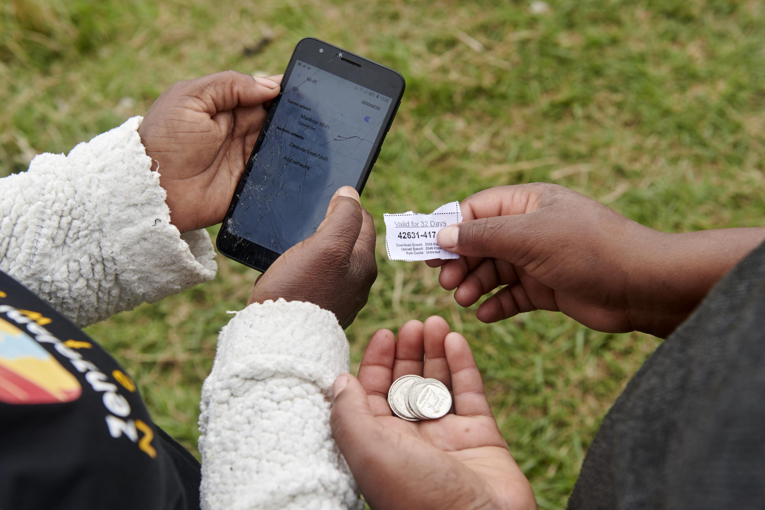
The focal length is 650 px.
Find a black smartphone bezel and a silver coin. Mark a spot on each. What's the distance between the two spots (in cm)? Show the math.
Black smartphone bezel: pixel (346, 72), depth ~ 38.3 cm
Silver coin: pixel (402, 396), depth ~ 34.5 cm
Difference across the image ~ 18.5 cm
Depth difference = 38.3 - 34.5 = 3.8 cm
Total distance = sqrt(difference across the image**2 + depth difference**2) = sqrt(18.5**2 + 3.8**2) = 18.9 cm
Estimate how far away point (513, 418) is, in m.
0.49
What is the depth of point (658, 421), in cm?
22.8
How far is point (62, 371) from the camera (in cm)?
23.6
